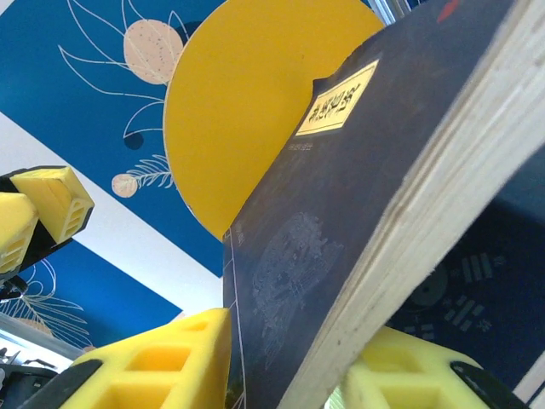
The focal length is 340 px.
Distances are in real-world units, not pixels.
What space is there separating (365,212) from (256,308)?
0.178 feet

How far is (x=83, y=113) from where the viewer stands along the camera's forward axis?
594 millimetres

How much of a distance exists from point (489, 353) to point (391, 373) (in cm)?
5.6

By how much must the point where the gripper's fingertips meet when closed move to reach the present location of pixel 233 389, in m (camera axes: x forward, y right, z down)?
(-0.005, -0.011, 0.016)

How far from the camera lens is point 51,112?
0.582m

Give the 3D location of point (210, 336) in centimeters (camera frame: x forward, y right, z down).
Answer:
(7.3, -1.3, 2.9)

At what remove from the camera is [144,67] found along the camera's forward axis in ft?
1.922

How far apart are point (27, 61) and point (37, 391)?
507 millimetres

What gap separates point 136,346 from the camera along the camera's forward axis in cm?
6.9

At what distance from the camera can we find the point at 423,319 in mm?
115

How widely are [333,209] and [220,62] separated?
0.507 feet

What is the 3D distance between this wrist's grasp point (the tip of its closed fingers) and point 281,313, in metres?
0.008

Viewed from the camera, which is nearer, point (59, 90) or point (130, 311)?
point (59, 90)

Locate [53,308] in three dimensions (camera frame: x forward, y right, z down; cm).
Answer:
(73.4, -48.2, 22.9)

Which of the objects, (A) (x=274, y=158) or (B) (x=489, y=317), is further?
(A) (x=274, y=158)

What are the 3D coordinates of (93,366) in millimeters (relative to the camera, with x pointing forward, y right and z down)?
(62, -33, 30)

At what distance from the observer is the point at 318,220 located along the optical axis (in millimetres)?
98

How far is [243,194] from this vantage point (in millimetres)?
241

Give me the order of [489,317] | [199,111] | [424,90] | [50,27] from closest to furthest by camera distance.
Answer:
[424,90] < [489,317] < [199,111] < [50,27]

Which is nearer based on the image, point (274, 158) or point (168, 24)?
point (274, 158)

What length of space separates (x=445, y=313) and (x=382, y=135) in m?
0.067

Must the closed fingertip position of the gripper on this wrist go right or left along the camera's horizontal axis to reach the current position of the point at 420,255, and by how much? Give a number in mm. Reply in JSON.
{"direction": "right", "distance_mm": 26}

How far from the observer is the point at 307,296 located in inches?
3.09

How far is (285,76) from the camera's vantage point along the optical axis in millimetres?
226

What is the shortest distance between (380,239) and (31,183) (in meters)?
0.253

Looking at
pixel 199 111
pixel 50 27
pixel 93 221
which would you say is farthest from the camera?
pixel 93 221

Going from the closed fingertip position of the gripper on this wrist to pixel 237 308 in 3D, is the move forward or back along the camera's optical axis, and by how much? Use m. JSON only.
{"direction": "forward", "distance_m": 0.035}
